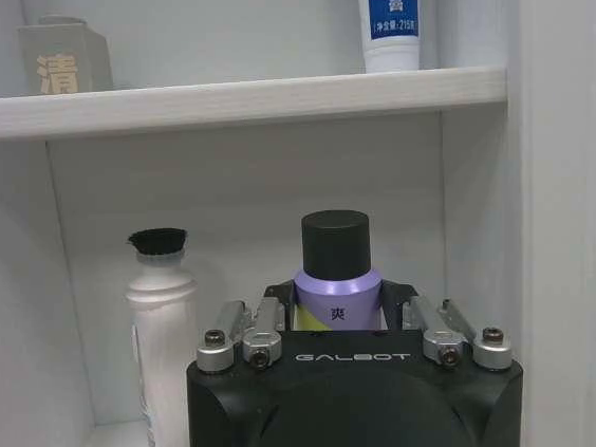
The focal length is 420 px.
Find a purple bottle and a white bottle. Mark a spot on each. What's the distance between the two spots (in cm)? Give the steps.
Purple bottle: at (338, 285), depth ≈ 20.5 cm
White bottle: at (162, 294), depth ≈ 23.2 cm
Gap across the image ≈ 9.7 cm
Depth gap = 23.2 − 20.5 = 2.7 cm
Total distance = √(gap across the image² + depth gap²) = √(9.7² + 2.7²) = 10.1 cm
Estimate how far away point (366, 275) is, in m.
0.211
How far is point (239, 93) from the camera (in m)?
0.189
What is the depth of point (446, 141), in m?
0.288
